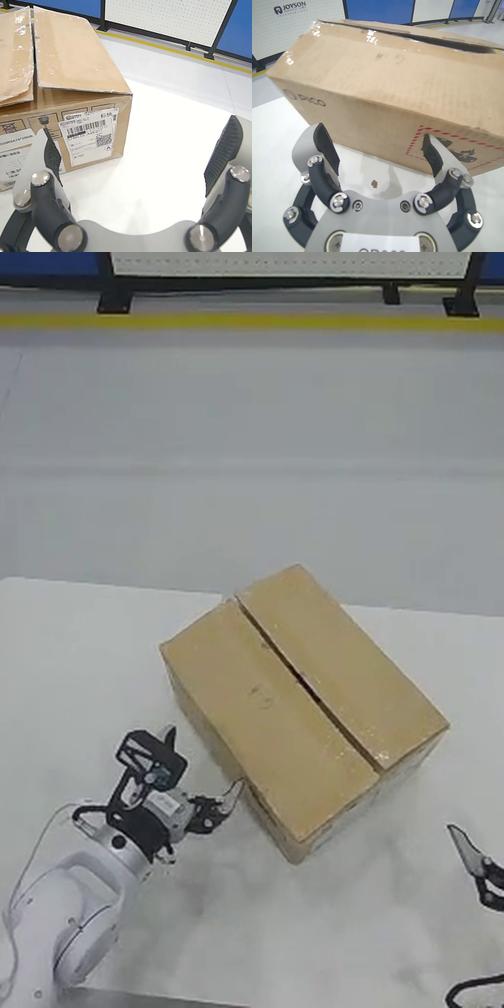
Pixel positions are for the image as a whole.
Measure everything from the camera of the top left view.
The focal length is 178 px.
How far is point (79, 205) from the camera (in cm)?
29.8
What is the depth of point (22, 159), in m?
0.258
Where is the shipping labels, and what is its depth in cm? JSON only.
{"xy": [90, 132], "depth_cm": 27.5}
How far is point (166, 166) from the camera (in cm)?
36.9
